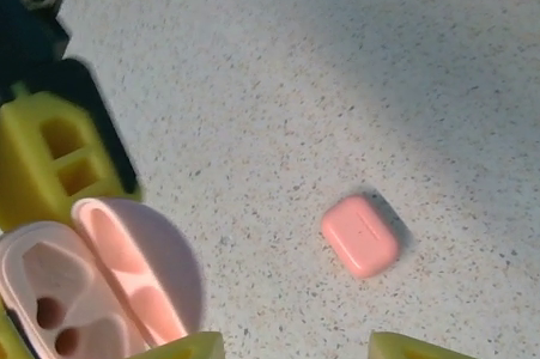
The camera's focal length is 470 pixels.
Taking its longest dimension, the small closed salmon-pink rounded box measures about 2 inches.
The small closed salmon-pink rounded box at (x=360, y=235) and the case at (x=60, y=302) sit about 10 inches from each other.
The camera's distance to the case comes out to 4 inches.
